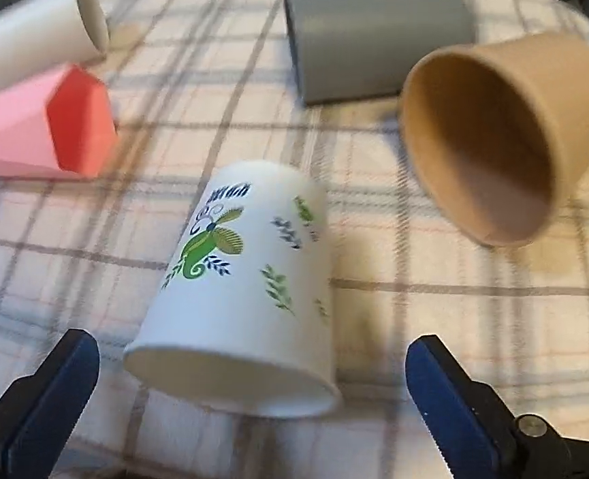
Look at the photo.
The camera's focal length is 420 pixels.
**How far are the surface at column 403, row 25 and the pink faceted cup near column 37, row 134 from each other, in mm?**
195 millimeters.

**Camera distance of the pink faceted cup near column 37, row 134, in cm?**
17.9 centimeters.

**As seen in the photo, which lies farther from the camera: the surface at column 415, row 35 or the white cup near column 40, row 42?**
The white cup near column 40, row 42.

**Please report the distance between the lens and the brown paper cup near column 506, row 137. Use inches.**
8.3 inches.

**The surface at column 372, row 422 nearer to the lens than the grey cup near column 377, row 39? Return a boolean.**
True

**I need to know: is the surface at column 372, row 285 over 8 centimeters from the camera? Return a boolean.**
True

